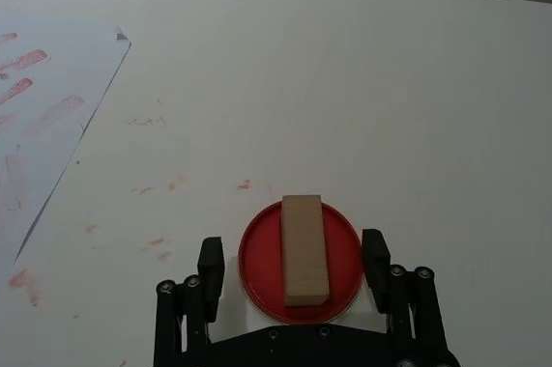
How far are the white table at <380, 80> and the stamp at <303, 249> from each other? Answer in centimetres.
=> It comes to 15.0 centimeters.
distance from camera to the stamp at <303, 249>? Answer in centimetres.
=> Estimated at 17.5 centimeters.
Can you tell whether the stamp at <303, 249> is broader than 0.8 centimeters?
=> Yes
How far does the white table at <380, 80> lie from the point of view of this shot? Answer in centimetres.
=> The depth is 27.4 centimeters.
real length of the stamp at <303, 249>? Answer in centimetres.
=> 5.1 centimeters.
